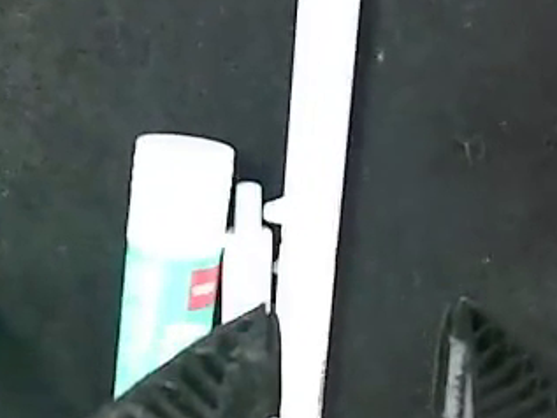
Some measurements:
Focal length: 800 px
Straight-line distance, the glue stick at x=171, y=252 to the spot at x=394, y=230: 0.049 meters.
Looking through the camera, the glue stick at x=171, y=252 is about 0.172 meters away.
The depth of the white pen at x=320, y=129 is 0.168 meters.
